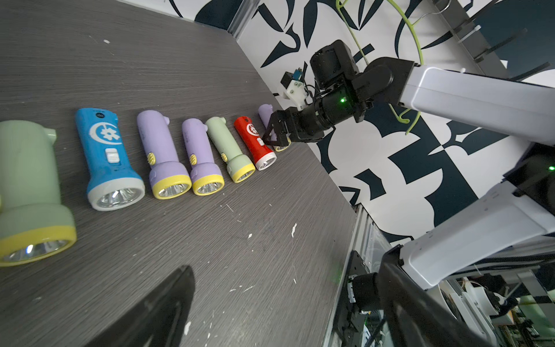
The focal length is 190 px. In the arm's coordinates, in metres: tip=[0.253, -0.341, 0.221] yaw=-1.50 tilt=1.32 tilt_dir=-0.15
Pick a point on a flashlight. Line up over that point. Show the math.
Flashlight: pixel (116, 186)
Going straight down, the gripper lands at: (159, 325)
Offset right in the image: about -0.097 m
Offset up in the image: about 0.096 m
Image right, in the arm's axes = (cos(yaw), sin(yaw)) = (cos(-1.50), sin(-1.50)) = (0.071, -0.997)
Image up, in the arm's axes = (-sin(yaw), cos(yaw)) = (0.997, 0.071)
Move = offset right * image right + offset up * image up = -0.097 * (0.071, -0.997) + 0.096 * (0.997, 0.071) = (0.089, 0.104) m
New position = tip + move = (0.253, -0.341) + (0.089, 0.104) = (0.342, -0.237) m
Distance to move = sqrt(0.089^2 + 0.104^2) = 0.137 m
Already lined up (within 0.02 m)? 0.137 >= 0.02, so no
